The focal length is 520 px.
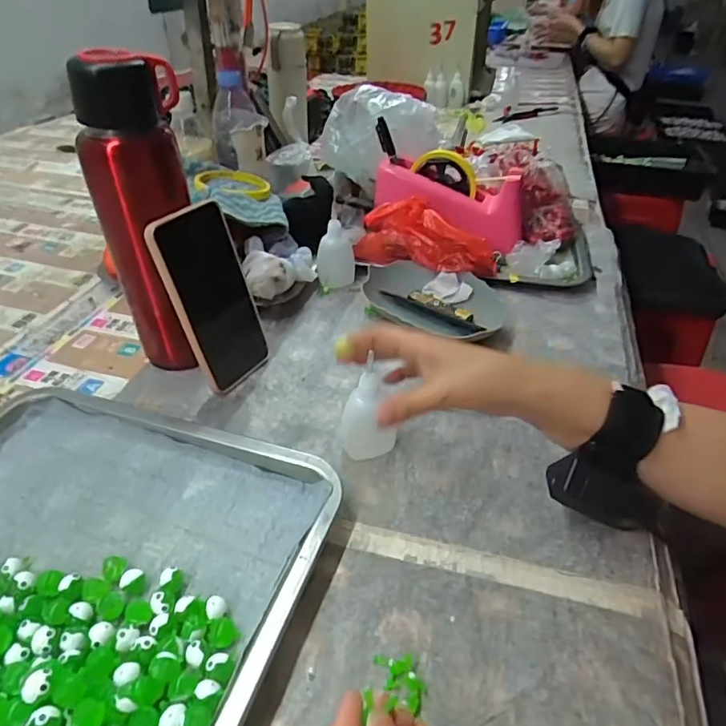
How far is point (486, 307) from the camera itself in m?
0.57

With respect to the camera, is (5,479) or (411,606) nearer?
(411,606)

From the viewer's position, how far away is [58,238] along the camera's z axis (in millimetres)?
739

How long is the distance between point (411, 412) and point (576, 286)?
348mm

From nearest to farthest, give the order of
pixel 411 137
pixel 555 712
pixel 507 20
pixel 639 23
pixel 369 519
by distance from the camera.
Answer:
1. pixel 555 712
2. pixel 369 519
3. pixel 411 137
4. pixel 639 23
5. pixel 507 20

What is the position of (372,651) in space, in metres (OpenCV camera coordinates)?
(0.006, 0.172, 0.311)

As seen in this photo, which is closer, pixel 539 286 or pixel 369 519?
pixel 369 519

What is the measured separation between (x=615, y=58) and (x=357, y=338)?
1.64m

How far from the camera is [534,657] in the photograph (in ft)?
1.00

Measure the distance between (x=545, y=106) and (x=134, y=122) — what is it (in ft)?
3.87

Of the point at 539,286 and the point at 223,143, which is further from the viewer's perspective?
the point at 223,143

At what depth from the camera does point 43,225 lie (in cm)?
76.1

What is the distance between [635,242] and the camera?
3.901 ft

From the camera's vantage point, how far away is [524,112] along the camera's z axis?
48.46 inches

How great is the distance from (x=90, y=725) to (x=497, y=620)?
0.761ft

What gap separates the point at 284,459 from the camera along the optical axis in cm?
39.7

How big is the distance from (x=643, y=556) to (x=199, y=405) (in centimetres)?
37.3

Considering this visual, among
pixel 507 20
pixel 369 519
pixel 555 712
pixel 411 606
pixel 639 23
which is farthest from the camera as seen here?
pixel 507 20

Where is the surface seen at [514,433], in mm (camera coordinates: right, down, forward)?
(130, 60, 443)

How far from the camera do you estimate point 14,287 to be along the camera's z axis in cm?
63.2

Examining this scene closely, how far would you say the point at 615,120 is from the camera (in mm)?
1736

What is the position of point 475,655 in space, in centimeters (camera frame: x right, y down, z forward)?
(6.7, 17.3, 30.7)

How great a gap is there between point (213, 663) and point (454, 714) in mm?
136
